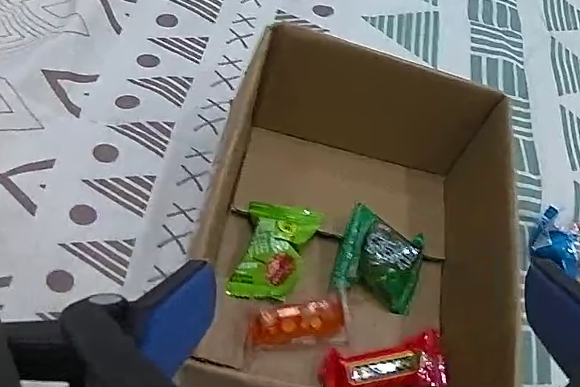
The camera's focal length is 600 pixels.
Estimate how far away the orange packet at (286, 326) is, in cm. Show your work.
Actual size ≈ 5.7 cm
Edges: (246, 334), (345, 315)
Size in the image = √((345 - 246)² + (334 - 315)²) = 101 px
Distance = focal length · actual size / size in the image = 600 · 5.7 / 101 = 33.9 cm
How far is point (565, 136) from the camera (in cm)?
50.6
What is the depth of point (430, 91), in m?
0.378
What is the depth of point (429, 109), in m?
0.389
